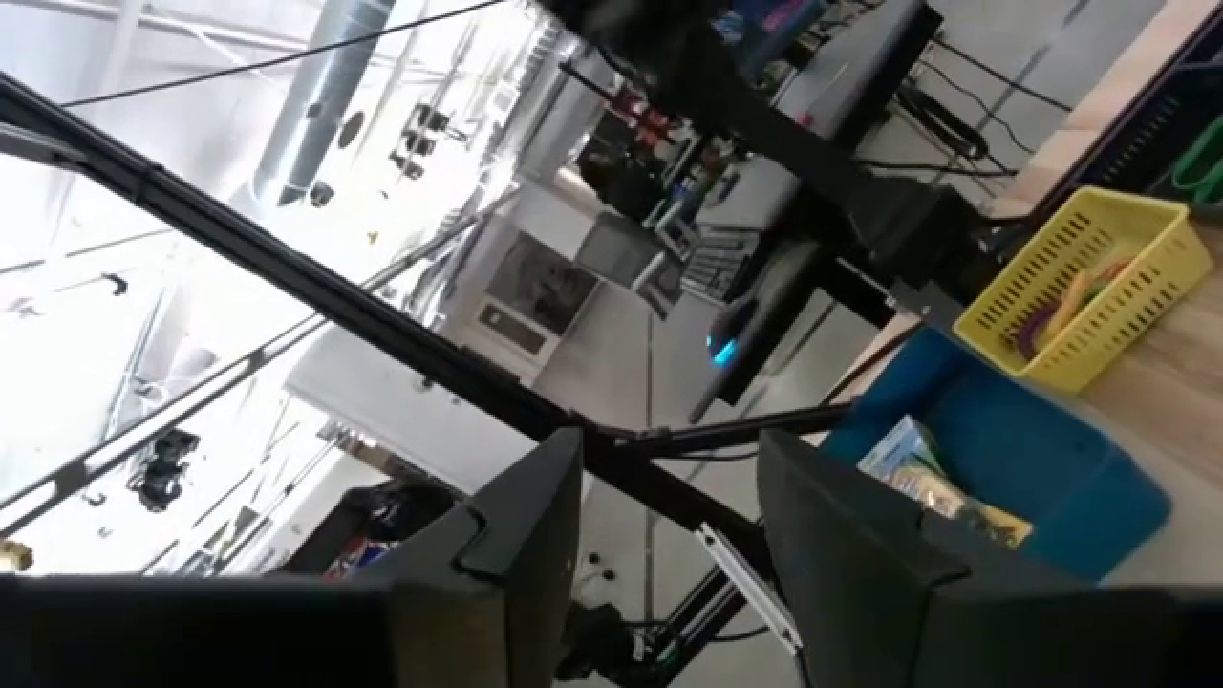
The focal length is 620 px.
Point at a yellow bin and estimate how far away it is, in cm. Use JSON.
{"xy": [1111, 228], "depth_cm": 51.1}
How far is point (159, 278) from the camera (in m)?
3.51
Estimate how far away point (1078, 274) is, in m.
0.51
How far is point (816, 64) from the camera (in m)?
1.28
